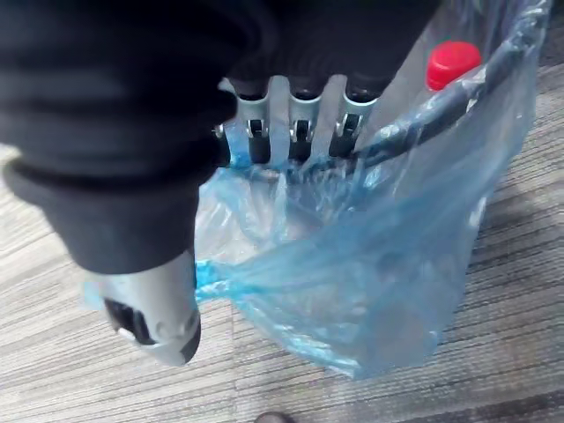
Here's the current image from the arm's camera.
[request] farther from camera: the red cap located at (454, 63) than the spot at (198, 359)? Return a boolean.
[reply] false
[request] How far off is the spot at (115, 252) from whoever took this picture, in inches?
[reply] 2.6
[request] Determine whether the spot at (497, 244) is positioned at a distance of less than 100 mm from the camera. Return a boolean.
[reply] false
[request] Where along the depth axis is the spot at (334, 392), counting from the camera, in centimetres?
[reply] 30.7
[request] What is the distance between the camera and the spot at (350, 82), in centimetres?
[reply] 10.2
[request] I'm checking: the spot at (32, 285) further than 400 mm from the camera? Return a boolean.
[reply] true
